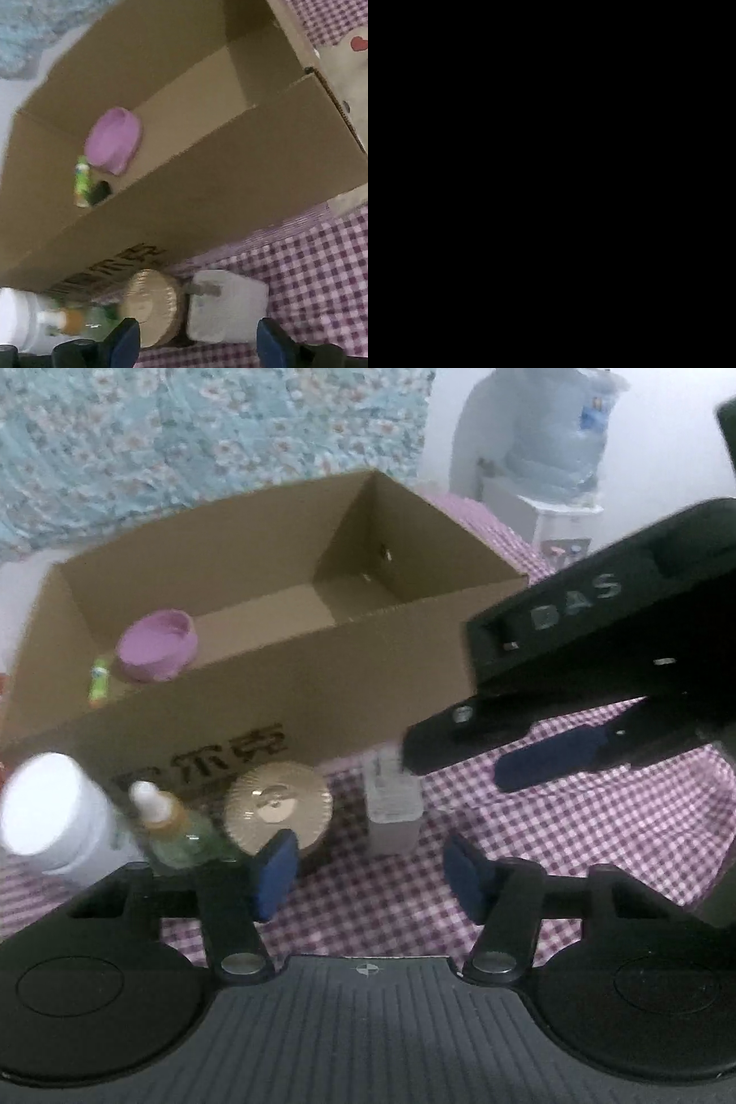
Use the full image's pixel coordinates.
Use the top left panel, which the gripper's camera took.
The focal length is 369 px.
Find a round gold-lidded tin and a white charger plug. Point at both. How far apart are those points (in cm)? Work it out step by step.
Round gold-lidded tin: at (152, 303), depth: about 23.9 cm
White charger plug: at (226, 309), depth: about 19.9 cm
Difference in the image plane: about 4.6 cm
Depth difference = 23.9 - 19.9 = 4.0 cm
Straight-line distance = sqrt(difference in the image plane^2 + depth difference^2) = sqrt(4.6^2 + 4.0^2) = 6.1 cm
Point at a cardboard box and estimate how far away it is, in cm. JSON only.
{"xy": [201, 207], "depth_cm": 21.1}
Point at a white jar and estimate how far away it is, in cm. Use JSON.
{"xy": [14, 319], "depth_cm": 24.0}
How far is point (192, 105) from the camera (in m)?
0.33
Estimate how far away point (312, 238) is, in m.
0.23
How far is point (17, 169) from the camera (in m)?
0.34
